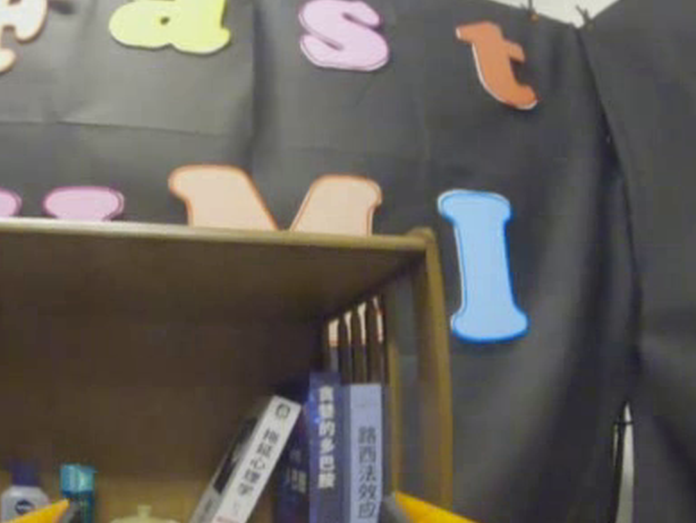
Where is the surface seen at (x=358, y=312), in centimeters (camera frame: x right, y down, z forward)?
(1.4, 6.9, 69.9)

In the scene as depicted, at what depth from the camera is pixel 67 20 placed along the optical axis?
92.2cm

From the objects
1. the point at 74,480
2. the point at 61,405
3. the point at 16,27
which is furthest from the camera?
the point at 16,27

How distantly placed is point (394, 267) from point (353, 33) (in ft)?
2.581

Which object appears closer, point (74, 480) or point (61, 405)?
point (74, 480)

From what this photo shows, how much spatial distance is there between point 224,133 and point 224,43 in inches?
9.46

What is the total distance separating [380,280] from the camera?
2.025 ft

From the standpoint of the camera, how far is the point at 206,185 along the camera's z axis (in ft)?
2.877

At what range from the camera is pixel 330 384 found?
0.606 meters

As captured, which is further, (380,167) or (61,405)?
(380,167)

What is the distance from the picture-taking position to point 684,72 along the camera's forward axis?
45.43 inches

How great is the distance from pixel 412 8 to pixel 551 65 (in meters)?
0.396

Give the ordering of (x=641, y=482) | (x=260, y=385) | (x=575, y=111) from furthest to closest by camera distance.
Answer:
(x=575, y=111)
(x=641, y=482)
(x=260, y=385)

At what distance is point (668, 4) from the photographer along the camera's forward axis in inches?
47.17

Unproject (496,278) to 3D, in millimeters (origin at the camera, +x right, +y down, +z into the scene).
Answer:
(268, 33, 1029)

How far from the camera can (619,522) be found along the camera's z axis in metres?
1.085

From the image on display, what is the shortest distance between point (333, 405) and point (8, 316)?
0.460m

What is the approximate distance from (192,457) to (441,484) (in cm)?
39.4

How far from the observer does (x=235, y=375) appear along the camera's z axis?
771 mm

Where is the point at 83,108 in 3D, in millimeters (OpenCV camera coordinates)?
(-421, -293, 855)

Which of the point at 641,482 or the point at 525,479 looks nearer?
the point at 525,479

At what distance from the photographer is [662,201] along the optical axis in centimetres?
116.9

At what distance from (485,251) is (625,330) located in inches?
15.72
